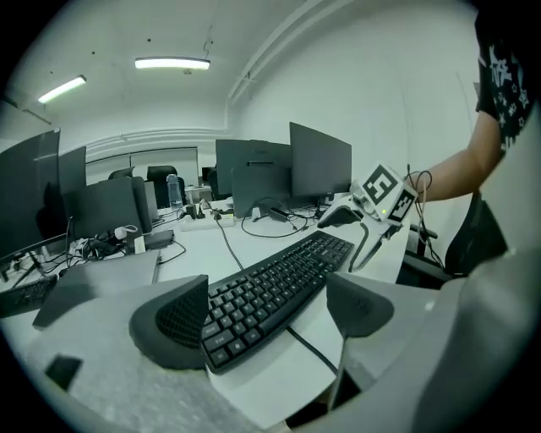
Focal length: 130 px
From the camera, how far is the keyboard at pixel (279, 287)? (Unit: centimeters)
21.1 cm
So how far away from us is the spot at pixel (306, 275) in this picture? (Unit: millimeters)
238 mm
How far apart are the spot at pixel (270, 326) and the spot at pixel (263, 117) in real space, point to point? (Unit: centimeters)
267.2 cm
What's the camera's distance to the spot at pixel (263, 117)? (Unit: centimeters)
199.5 cm
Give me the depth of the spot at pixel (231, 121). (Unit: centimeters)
264.1 cm
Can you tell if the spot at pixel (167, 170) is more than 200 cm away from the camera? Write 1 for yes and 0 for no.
0
